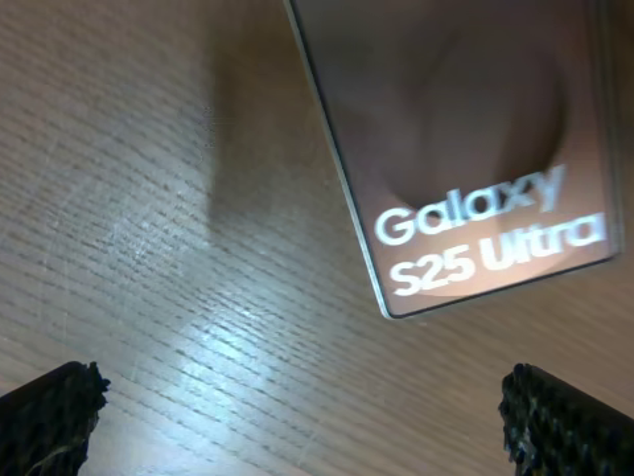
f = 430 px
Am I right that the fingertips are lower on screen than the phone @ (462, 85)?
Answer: Yes.
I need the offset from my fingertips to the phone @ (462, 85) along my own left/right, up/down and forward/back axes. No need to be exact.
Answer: 46 mm to the right; 58 mm up; 57 mm forward.
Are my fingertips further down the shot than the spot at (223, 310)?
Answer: Yes.
